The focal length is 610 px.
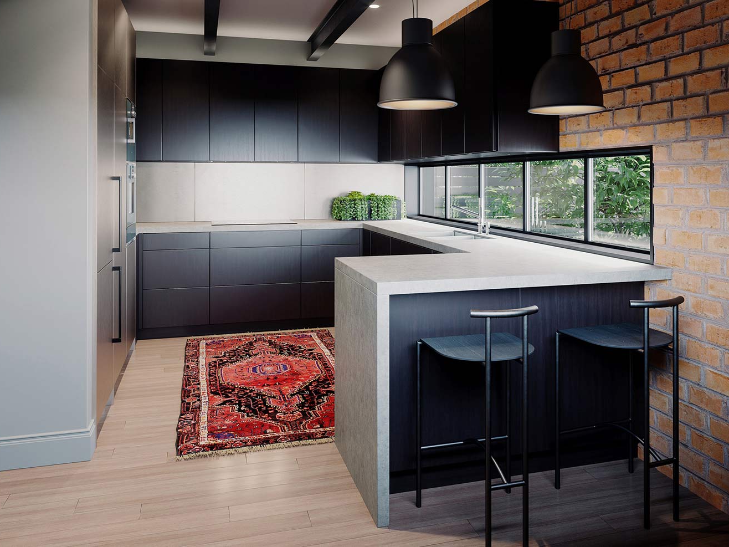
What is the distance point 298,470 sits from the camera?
287 cm

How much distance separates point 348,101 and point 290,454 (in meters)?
3.86

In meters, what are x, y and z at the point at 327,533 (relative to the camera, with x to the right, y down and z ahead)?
(-0.14, 0.99, 2.32)

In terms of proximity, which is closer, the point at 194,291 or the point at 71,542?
the point at 71,542

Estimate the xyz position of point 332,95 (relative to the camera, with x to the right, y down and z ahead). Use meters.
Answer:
(-0.31, -1.70, 5.87)

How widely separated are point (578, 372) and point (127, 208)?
309 centimetres

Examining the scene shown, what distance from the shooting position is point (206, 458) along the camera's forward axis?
3.01 m

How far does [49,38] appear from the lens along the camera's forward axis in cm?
281

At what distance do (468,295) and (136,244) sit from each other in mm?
3467

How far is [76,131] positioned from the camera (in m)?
2.86

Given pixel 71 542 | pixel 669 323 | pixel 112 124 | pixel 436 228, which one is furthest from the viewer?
pixel 436 228

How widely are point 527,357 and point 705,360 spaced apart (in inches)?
34.7

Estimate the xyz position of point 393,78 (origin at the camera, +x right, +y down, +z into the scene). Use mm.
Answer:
(130, -888, 2787)

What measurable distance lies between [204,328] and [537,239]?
3.06m

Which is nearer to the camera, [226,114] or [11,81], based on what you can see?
[11,81]

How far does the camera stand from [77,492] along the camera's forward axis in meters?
2.65

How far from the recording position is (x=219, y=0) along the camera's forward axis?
4.13m

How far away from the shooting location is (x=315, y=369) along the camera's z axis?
436 centimetres

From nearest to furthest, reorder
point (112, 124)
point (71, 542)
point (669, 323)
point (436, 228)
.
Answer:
1. point (71, 542)
2. point (669, 323)
3. point (112, 124)
4. point (436, 228)

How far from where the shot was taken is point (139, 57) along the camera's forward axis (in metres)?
5.40

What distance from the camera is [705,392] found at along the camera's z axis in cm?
256

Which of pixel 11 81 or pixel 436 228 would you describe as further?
pixel 436 228

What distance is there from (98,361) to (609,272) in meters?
2.53
